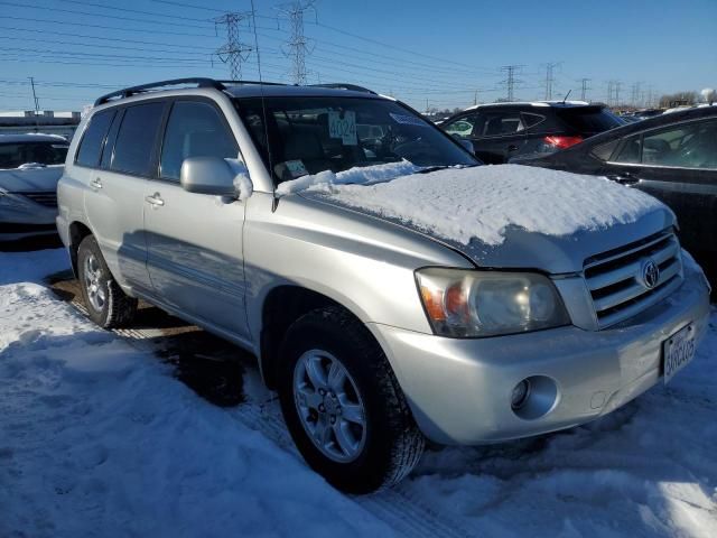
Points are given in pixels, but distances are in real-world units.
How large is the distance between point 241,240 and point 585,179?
1.73 m

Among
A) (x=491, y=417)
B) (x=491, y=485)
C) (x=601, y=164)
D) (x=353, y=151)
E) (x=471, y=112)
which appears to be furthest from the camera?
(x=471, y=112)

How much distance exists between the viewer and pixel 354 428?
240 cm

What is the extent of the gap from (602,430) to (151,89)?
3408 millimetres

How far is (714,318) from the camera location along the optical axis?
397 cm

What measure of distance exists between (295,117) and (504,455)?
1.97 meters

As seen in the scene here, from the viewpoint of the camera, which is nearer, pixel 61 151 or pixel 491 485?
pixel 491 485

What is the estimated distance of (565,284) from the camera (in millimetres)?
2057

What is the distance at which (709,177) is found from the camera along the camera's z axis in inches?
159

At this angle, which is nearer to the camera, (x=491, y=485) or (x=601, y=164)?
(x=491, y=485)

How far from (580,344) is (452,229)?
1.96 ft

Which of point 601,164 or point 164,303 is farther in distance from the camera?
point 601,164

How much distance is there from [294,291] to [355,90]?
186 cm

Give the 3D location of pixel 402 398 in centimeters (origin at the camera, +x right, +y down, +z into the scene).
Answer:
(16, 47, 216)

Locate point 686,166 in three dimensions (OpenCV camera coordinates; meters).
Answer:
(2.35, -0.74, 4.23)

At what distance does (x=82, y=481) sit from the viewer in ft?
8.25

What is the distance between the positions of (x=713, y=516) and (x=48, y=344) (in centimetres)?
394

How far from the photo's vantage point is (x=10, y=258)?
6879mm

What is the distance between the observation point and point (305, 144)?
9.89ft

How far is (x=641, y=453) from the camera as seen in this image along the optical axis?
8.29ft

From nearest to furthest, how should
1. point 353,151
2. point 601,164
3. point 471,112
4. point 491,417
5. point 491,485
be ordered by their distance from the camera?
point 491,417
point 491,485
point 353,151
point 601,164
point 471,112

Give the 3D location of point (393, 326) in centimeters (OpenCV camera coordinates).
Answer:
(12, 20, 207)

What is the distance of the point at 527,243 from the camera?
2104 millimetres
